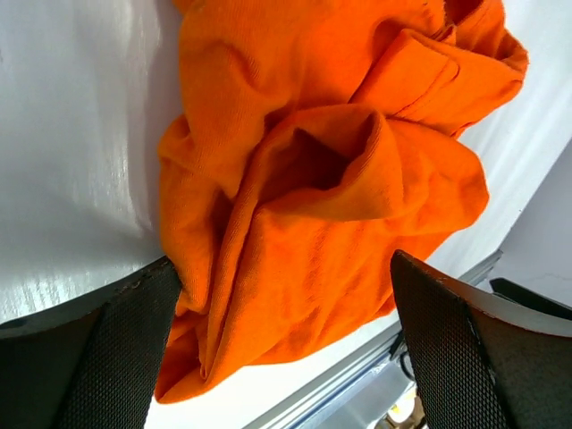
pixel of the orange t-shirt: column 312, row 180
depth of pixel column 213, row 61 (inches): 3.6
Euclidean pixel column 229, row 232–pixel column 297, row 301 (inches): 2.7
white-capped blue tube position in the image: No white-capped blue tube in this image
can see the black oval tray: No
